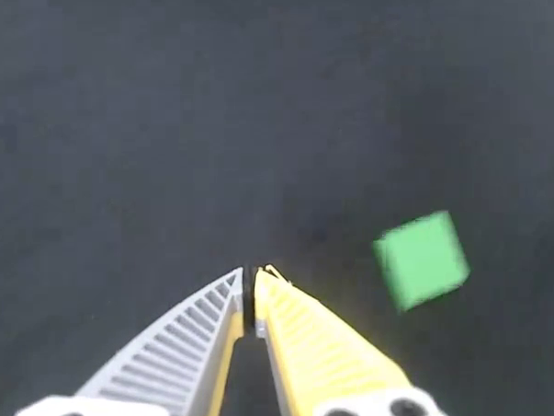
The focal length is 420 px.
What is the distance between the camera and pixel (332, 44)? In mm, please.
190 mm.
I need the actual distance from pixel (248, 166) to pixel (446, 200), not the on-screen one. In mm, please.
95 mm.
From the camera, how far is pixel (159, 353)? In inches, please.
3.5 in.
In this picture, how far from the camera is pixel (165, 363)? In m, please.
0.087 m.
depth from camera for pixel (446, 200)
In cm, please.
19.9 cm.
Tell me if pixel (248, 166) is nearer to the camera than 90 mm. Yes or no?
No.
